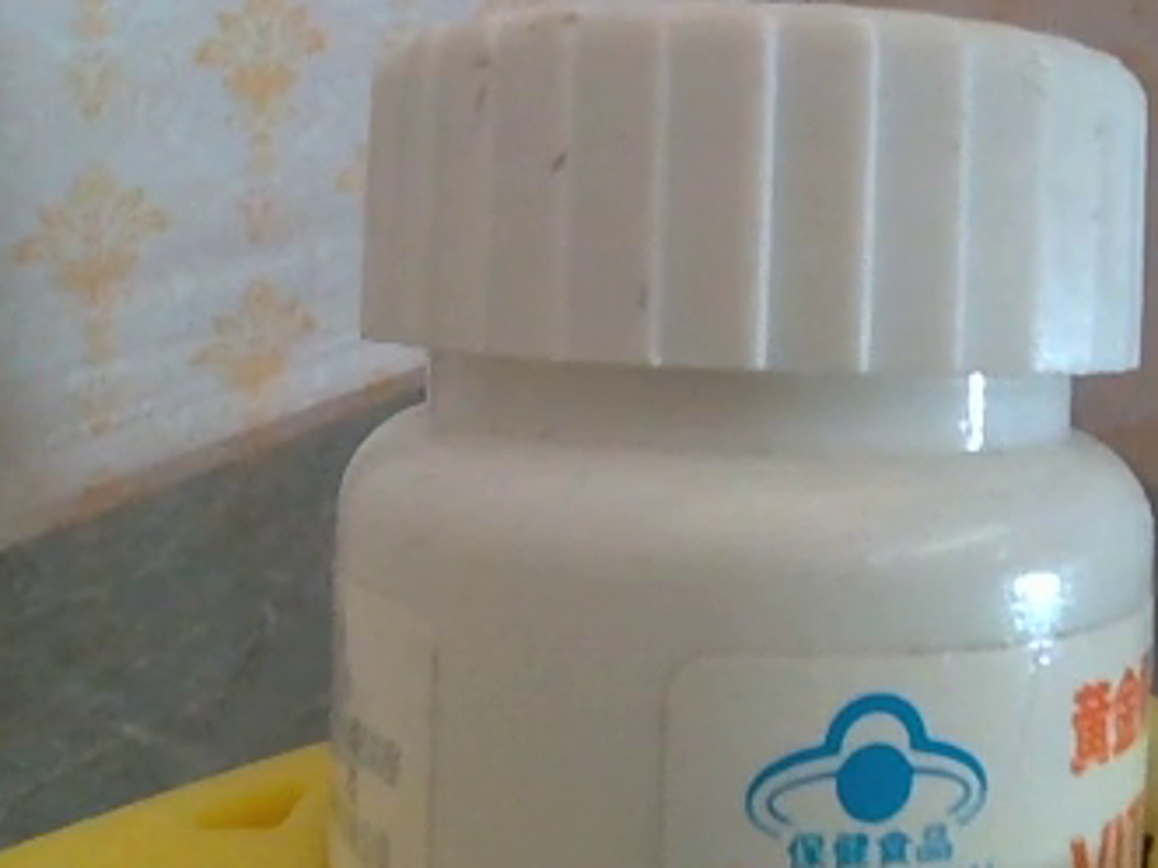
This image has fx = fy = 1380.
Operator: Taking the top-left corner as the origin, which would have the maximum y pixel coordinate, the ribbed white cap at pixel 739,187 or the white plastic pill bottle at pixel 746,579?
Robot: the white plastic pill bottle
Operator: Turn the image a quarter turn counterclockwise. Which of the white plastic pill bottle at pixel 746,579 or the ribbed white cap at pixel 739,187 would then be further right?
Robot: the white plastic pill bottle
